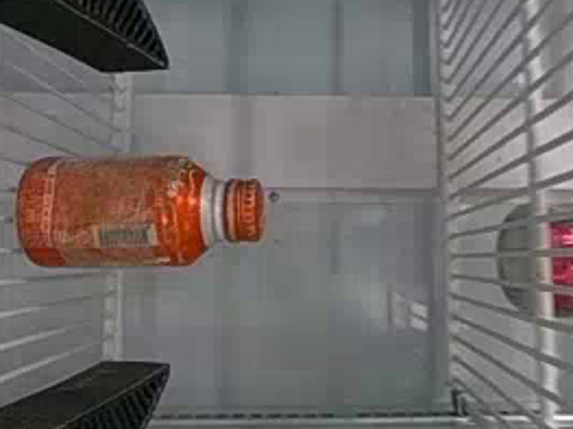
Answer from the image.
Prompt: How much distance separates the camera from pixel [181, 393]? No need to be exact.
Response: About 42 centimetres.

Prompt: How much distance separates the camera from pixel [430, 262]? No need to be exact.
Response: About 41 centimetres.

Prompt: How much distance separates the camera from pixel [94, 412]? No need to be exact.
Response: About 14 centimetres.

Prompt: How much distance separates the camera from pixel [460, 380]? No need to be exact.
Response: About 37 centimetres.

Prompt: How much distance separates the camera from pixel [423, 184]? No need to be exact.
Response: About 41 centimetres.

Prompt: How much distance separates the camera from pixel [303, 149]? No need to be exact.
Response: About 42 centimetres.

